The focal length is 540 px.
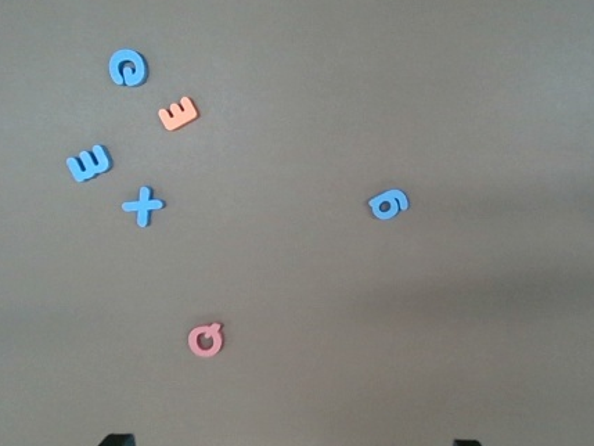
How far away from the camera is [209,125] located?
51.0cm

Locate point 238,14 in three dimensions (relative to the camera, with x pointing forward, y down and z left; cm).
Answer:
(49.5, -18.5, 5.1)

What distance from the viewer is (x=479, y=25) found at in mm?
483

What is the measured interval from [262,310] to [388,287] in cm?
12.6

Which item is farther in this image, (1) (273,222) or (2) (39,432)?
(2) (39,432)

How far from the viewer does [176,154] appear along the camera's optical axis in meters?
0.515

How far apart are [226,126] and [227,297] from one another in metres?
0.163

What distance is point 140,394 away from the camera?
1.803ft

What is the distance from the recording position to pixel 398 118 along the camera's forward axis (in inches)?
19.59

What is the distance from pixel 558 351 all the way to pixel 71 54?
545mm

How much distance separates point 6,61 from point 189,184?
0.197 m

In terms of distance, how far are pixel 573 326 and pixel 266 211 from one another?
1.065 feet

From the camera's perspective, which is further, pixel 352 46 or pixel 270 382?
pixel 270 382

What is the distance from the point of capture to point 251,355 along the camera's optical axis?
1.759 ft

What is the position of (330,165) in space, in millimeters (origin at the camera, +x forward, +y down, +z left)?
(507, -53, -32)

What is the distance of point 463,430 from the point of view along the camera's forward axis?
533 mm

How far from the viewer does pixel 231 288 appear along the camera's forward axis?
0.529 meters

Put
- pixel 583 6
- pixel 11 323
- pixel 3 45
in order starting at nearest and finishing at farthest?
pixel 583 6 → pixel 3 45 → pixel 11 323

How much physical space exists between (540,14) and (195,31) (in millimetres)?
308

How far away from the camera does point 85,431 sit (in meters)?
0.559

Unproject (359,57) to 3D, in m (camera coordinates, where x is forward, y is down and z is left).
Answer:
(0.493, -0.149, -0.057)

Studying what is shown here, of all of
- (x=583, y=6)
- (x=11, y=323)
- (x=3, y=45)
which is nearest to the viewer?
(x=583, y=6)

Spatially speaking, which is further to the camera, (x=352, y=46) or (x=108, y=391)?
(x=108, y=391)
